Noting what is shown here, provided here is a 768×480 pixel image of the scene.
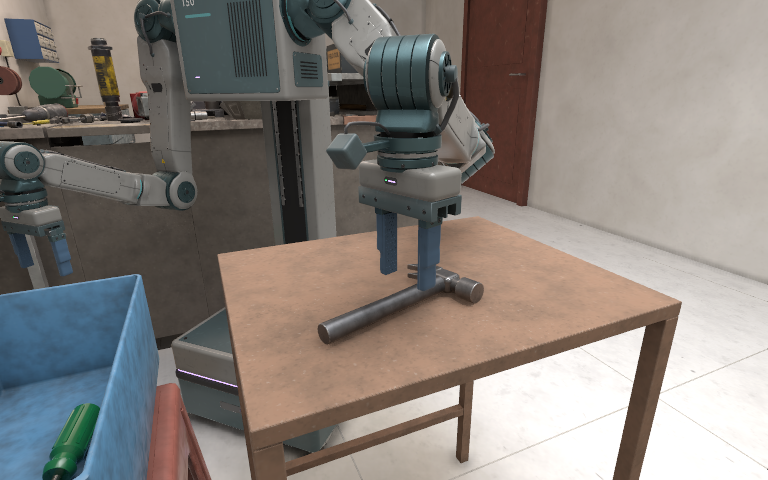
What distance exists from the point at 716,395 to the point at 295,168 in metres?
1.435

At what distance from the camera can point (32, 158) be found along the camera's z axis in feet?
2.562

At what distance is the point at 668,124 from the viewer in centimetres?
233.0

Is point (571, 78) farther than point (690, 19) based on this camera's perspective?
Yes

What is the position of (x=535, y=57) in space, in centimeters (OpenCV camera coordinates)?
(109.2, -131.5, 306.0)

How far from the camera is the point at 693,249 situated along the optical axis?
7.556ft

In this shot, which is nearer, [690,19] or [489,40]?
[690,19]

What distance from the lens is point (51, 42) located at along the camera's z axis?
2768 millimetres

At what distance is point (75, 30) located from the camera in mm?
3348

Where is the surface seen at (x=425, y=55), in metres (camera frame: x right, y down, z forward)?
(0.037, -0.163, 0.375)

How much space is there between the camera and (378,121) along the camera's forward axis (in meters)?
0.420

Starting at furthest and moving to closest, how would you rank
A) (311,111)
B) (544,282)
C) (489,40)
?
(489,40) > (311,111) > (544,282)

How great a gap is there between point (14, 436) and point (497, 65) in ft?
11.988

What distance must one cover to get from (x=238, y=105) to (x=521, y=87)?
2493mm

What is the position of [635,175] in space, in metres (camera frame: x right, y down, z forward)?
(1.510, -0.387, 2.549)

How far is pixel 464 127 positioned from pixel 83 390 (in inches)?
26.90

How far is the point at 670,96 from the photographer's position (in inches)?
90.52

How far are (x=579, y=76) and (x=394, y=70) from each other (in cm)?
289.8

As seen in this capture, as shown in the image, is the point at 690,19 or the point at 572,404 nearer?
the point at 572,404

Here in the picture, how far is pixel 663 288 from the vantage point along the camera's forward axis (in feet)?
6.535

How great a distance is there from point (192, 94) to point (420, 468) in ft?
3.483

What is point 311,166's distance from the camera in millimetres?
1172

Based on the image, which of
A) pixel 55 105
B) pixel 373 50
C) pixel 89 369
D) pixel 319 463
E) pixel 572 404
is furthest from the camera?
pixel 55 105
